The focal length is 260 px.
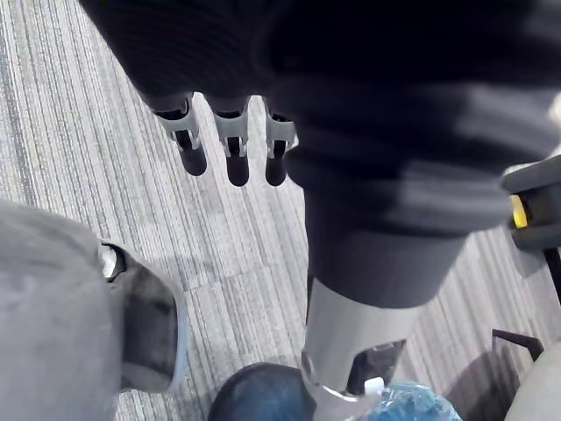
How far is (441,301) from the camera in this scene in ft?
2.23

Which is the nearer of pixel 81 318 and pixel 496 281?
pixel 81 318

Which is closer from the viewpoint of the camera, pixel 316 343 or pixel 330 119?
pixel 330 119

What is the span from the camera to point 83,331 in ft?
0.53

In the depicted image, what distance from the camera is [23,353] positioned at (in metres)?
0.13

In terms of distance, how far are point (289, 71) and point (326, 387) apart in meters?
0.10

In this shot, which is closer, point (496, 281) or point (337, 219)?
point (337, 219)

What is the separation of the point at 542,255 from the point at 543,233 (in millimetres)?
86

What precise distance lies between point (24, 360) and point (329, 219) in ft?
0.55

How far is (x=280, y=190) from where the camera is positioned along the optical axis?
504 mm

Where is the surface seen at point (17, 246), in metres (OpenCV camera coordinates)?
(-0.144, 0.014, 0.139)

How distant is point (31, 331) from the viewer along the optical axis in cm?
13.3

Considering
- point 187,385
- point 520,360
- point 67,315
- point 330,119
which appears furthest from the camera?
point 520,360

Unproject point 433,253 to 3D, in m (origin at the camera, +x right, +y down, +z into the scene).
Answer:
(0.036, 0.009, 0.066)

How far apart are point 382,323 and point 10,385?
0.554ft

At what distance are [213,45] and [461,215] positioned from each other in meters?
0.07

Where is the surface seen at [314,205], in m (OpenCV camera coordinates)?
(0.007, -0.004, 0.070)

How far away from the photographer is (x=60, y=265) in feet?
0.51

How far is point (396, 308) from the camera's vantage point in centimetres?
7.3

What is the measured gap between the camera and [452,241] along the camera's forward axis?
6.6 cm

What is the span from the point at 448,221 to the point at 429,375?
710 mm

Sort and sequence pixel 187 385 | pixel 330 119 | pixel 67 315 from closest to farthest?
pixel 330 119 < pixel 67 315 < pixel 187 385

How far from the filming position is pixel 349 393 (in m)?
0.09
